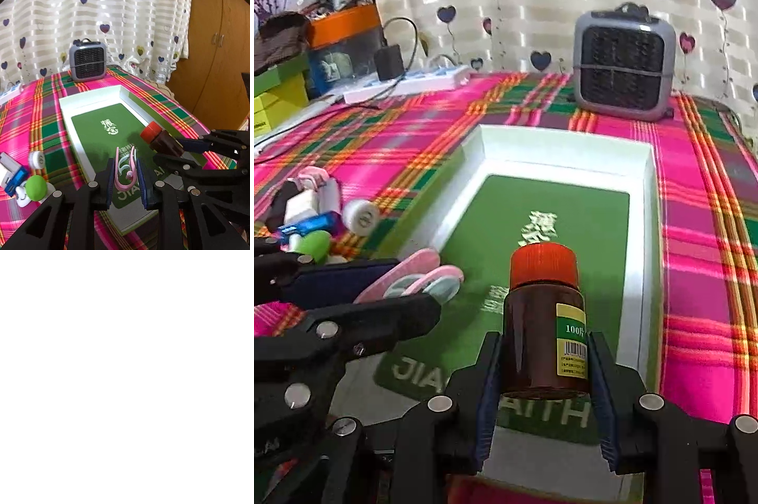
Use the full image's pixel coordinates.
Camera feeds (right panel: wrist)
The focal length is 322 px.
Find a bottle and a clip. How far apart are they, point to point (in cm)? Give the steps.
Bottle: pixel (545, 322), depth ~ 10.4 cm
Clip: pixel (422, 276), depth ~ 13.0 cm
Difference in the image plane ~ 5.4 cm
Depth difference = 13.0 - 10.4 = 2.6 cm
Total distance = sqrt(difference in the image plane**2 + depth difference**2) = sqrt(5.4**2 + 2.6**2) = 6.0 cm
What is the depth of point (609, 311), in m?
0.17
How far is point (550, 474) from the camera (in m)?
0.12
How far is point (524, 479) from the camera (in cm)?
11.4
